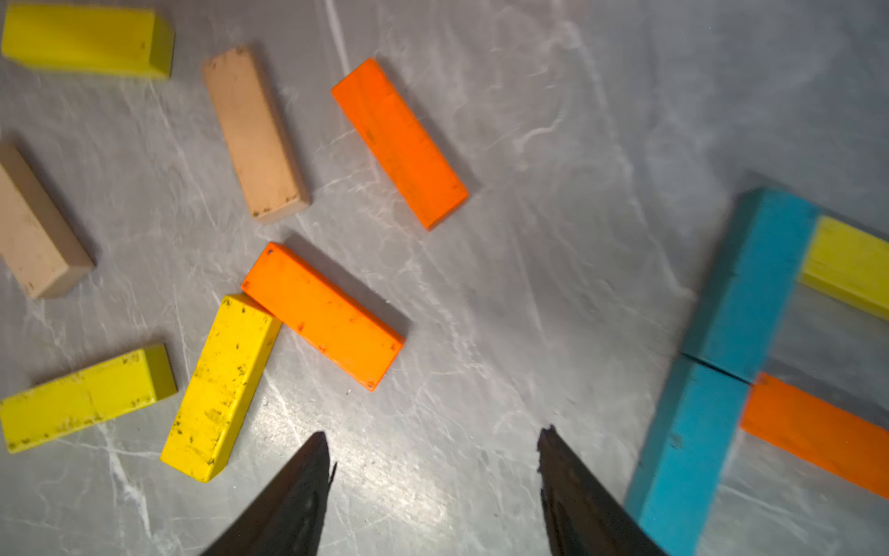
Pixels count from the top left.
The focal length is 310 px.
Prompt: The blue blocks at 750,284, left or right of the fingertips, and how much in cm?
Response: right by 15.7 cm

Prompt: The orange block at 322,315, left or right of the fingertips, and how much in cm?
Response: left by 6.1 cm

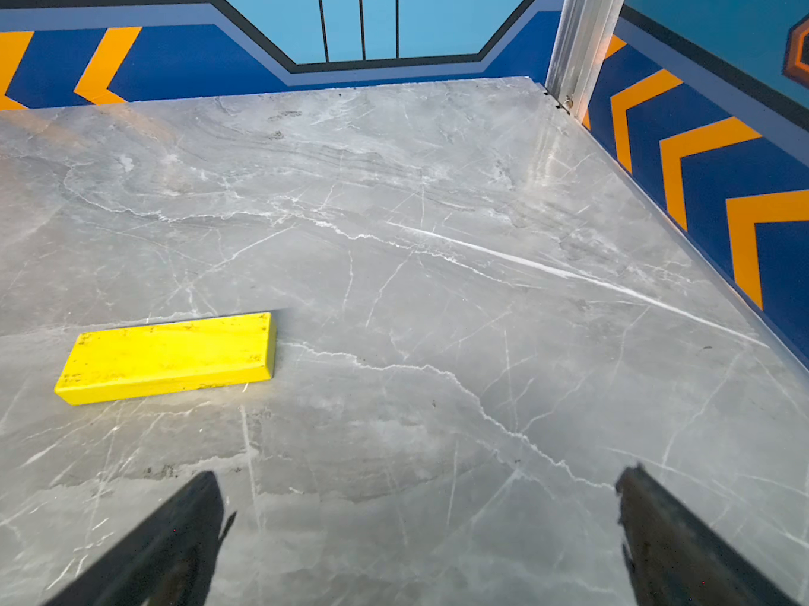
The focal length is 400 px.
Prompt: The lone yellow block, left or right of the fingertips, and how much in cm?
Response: left by 12.1 cm

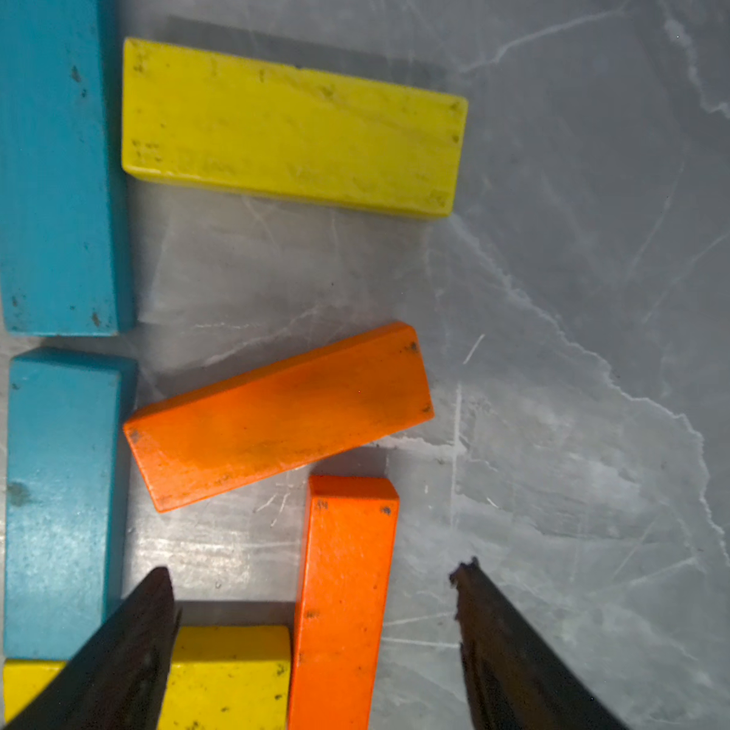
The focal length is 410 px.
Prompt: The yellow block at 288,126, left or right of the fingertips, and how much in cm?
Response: left by 0.9 cm

